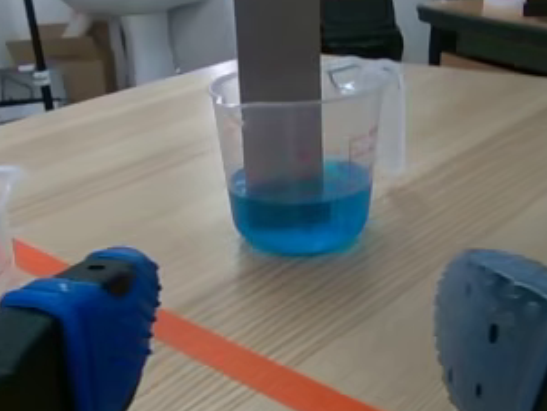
How far are pixel <240, 226> and pixel <506, 271> from each other?
A) 10.9 in
B) 22.0 in
A) 10.9 in
depth from camera for pixel <442, 173>
A) 13.1 in
B) 8.8 in
C) 19.6 in
C) 19.6 in
Camera-to-pixel <240, 226> range?
A) 15.4 in
B) 32.9 in
C) 70.2 in
D) 149.8 in
A) 15.4 in
Where along the depth axis is pixel <506, 271>, counting from the camera?
A) 7.7 in
B) 2.9 in
C) 12.5 in
D) 4.7 in
D) 4.7 in
Compare pixel <233, 248> with pixel <395, 375>: which one is closer to the camera?
A) pixel <233, 248>
B) pixel <395, 375>
B) pixel <395, 375>
camera distance: pixel <502, 277> less than pixel <515, 226>?
A) No
B) Yes
B) Yes
